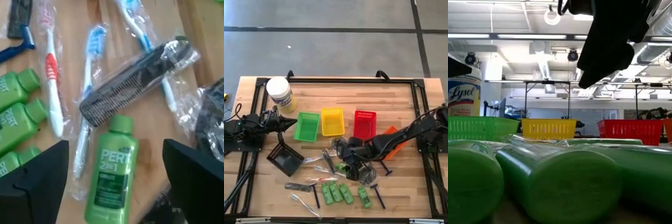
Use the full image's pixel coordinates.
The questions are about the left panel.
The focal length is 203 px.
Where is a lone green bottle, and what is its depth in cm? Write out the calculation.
Position in the image: (112, 165)
Opposite edges: (94, 168), (133, 173)
Apparent size = √((133 − 94)² + (173 − 168)²) = 39 px
True size ≈ 3.4 cm
Depth = focal length × true size / apparent size = 203 × 3.4 / 39 = 17.7 cm
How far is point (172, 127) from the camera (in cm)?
19.6
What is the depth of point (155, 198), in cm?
18.4
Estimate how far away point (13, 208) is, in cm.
5.0
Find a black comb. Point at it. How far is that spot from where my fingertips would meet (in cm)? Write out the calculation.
Where the fingertips would meet: at (120, 147), depth ≈ 10.9 cm
Black comb: at (140, 75), depth ≈ 19.8 cm
Forward = object depth − fingertip depth = 19.8 − 10.9 = 8.9 cm
Right of the fingertips ≈ 2.8 cm
Down from the fingertips ≈ -5.5 cm
Total distance = √(forward² + right² + down²) = √(8.9² + 2.8² + (-5.5)²) = 10.8 cm
